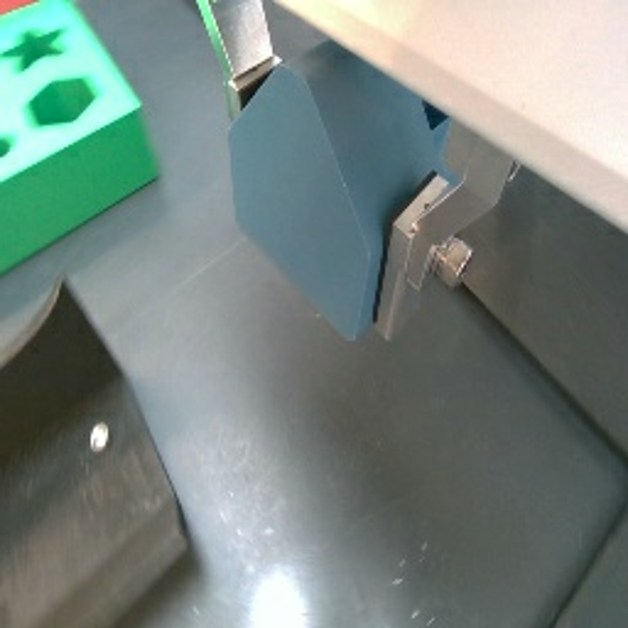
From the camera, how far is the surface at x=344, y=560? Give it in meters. 0.194 m
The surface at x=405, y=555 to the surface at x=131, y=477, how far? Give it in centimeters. 14.9 cm
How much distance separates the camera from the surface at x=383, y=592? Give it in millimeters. 187 mm
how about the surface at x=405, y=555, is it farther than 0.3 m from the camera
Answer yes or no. No
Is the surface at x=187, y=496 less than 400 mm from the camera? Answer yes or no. Yes
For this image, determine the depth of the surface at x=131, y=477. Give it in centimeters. 20.7 cm
